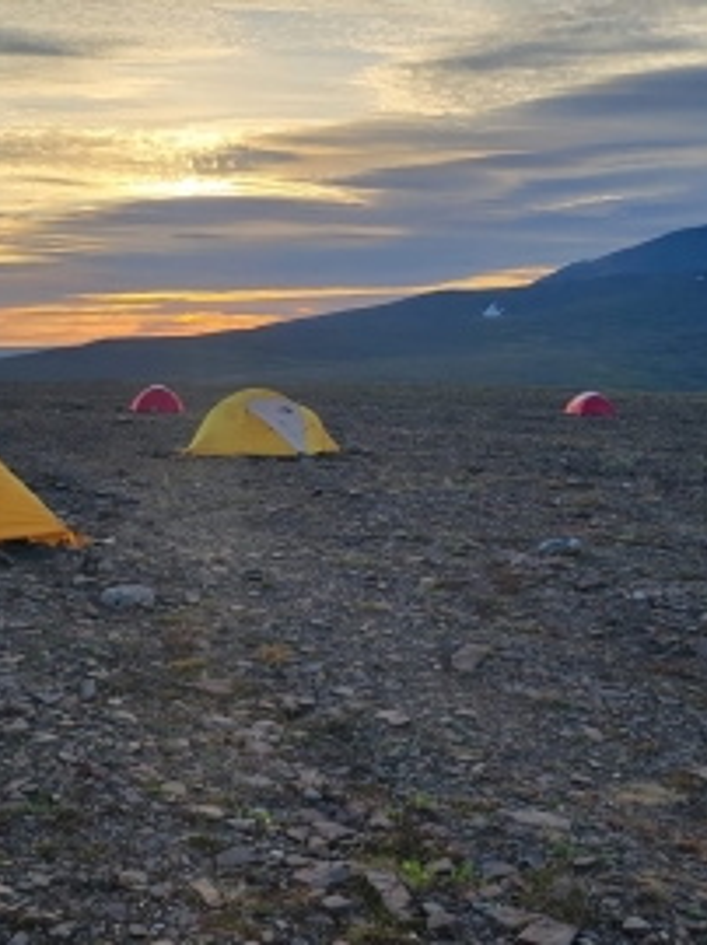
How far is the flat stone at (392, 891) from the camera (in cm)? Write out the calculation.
Edges: (372, 869), (407, 920)
Physical span ~ 29.5 cm
Apparent span = sqrt((407 - 372)**2 + (920 - 869)**2) = 62 px
Focal length ~ 1200 px
Distance = focal length * physical span / apparent span = 1200 * 29.5 / 62 = 571.0 cm
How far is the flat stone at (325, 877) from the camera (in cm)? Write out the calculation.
Edges: (299, 882), (347, 865)
Physical span ~ 25.4 cm
Apparent span = sqrt((347 - 299)**2 + (882 - 865)**2) = 51 px
Distance = focal length * physical span / apparent span = 1200 * 25.4 / 51 = 597.6 cm
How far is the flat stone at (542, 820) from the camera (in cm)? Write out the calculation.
Edges: (506, 813), (571, 827)
Physical span ~ 37.4 cm
Apparent span = sqrt((571 - 506)**2 + (827 - 813)**2) = 66 px
Distance = focal length * physical span / apparent span = 1200 * 37.4 / 66 = 680.0 cm
